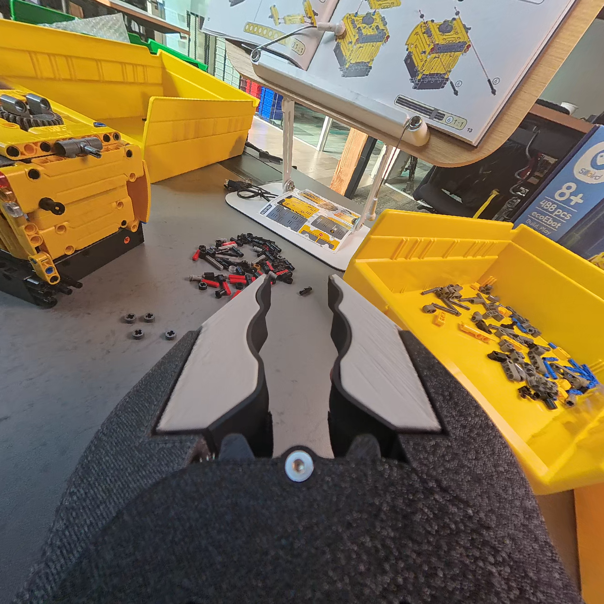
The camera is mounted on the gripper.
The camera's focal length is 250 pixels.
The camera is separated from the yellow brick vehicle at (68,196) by one hundred fifty-five millimetres.
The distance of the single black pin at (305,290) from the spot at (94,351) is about one hundred eighty-one millimetres.
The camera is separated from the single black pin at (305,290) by two hundred seventy millimetres.
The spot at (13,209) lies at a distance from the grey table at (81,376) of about ninety-eight millimetres.
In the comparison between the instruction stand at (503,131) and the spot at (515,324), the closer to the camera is the instruction stand at (503,131).
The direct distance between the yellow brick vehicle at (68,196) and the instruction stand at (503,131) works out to three hundred forty-two millimetres.
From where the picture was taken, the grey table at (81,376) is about one hundred fifty-six millimetres away.
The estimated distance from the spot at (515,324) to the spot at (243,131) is five hundred fifty-two millimetres.
